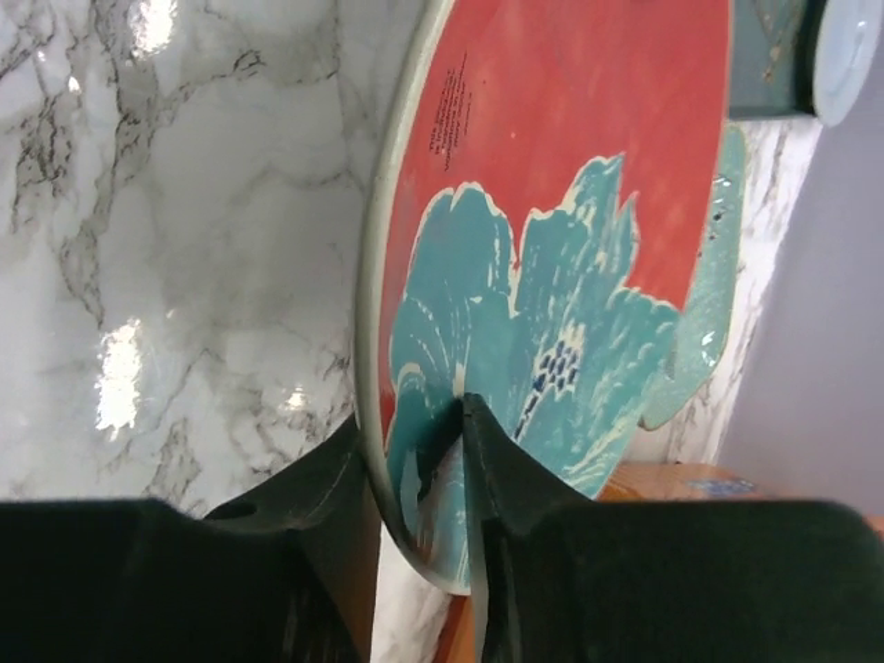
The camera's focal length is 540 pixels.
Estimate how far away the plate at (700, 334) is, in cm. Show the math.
Physical span ≈ 19.8 cm
Opposite edges: (673, 415), (745, 165)
Span in the image = sqrt((745 - 673)^2 + (415 - 165)^2) = 260 px
Distance from the camera = focal length * physical span / span in the image = 540 * 19.8 / 260 = 41.1 cm
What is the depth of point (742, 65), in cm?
42.4
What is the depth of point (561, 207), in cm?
16.6
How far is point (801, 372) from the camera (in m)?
0.583
